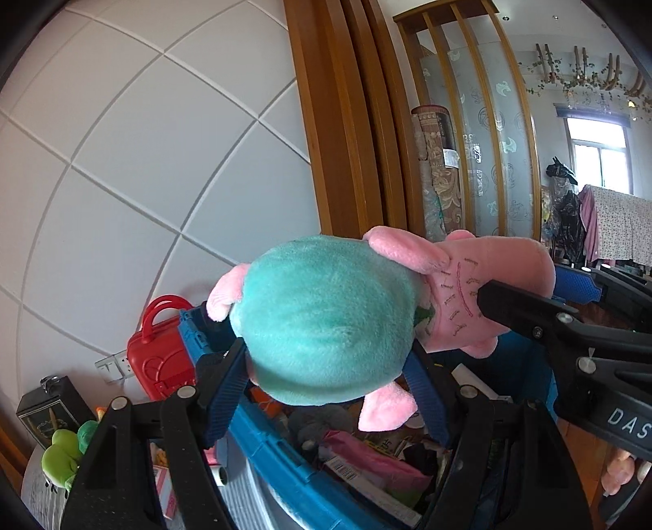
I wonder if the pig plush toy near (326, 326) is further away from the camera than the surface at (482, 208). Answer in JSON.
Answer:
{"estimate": false}
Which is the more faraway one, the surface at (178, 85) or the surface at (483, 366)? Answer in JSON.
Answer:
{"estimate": "surface at (178, 85)"}
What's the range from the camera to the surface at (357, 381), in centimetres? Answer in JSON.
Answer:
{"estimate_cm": 8.5}
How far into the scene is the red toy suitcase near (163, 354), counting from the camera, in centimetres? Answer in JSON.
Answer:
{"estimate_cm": 46.3}
